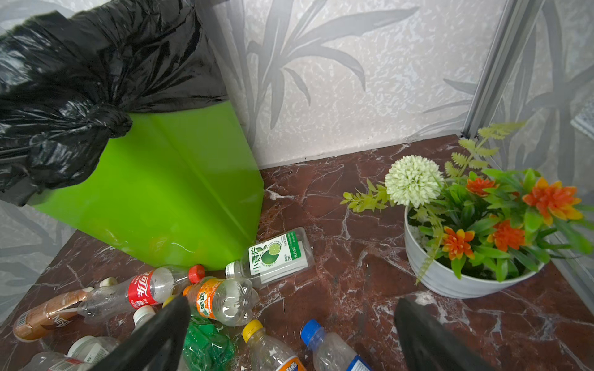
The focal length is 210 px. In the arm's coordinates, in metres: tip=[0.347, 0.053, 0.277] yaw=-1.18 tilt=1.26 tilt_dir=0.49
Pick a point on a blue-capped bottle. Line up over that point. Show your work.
Blue-capped bottle: pixel (331, 347)
Going straight down, the gripper lands: below the image
Gap right in the image ≈ -0.009 m
Gap up in the image ≈ 0.019 m
Image right, in the arm's axes = (cos(yaw), sin(yaw)) = (cos(-1.18), sin(-1.18)) = (0.381, -0.925)
Image up, in the arm's axes = (-sin(yaw), cos(yaw)) = (0.925, 0.381)
Move = gap right × image right + gap up × image up = -0.009 × (0.381, -0.925) + 0.019 × (0.925, 0.381) = (0.014, 0.016) m
New position = tip + move = (0.347, 0.053) + (0.014, 0.016) = (0.361, 0.069) m
Length of the move = √(0.014² + 0.016²) = 0.021 m
Already lined up (within 0.02 m)? 0.021 ≥ 0.02, so no
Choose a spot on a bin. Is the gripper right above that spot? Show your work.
Bin: pixel (167, 192)
Going straight down, the gripper lands: below the image
Gap right in the image ≈ -0.162 m
Gap up in the image ≈ 0.142 m
Image right, in the arm's axes = (cos(yaw), sin(yaw)) = (cos(-1.18), sin(-1.18)) = (0.381, -0.925)
Image up, in the arm's axes = (-sin(yaw), cos(yaw)) = (0.925, 0.381)
Move = gap right × image right + gap up × image up = -0.162 × (0.381, -0.925) + 0.142 × (0.925, 0.381) = (0.070, 0.204) m
New position = tip + move = (0.347, 0.053) + (0.070, 0.204) = (0.417, 0.257) m
Length of the move = √(0.070² + 0.204²) = 0.216 m
Lined up (within 0.02 m)? 0.216 ≥ 0.02, so no
